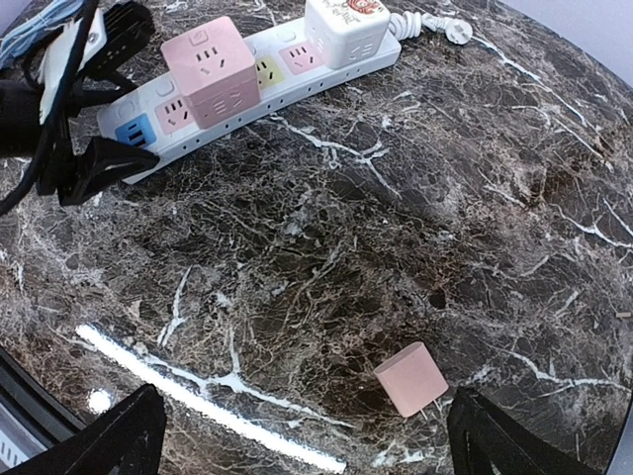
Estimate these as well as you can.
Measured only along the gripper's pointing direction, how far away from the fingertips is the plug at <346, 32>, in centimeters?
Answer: about 21.6 cm
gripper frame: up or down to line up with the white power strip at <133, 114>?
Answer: up
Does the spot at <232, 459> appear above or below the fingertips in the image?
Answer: below
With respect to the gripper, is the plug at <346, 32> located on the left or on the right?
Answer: right
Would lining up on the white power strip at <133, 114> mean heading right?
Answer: no
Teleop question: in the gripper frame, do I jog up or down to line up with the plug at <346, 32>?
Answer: up
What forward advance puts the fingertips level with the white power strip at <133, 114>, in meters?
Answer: about 0.229 m
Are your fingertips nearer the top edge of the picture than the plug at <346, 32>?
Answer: no
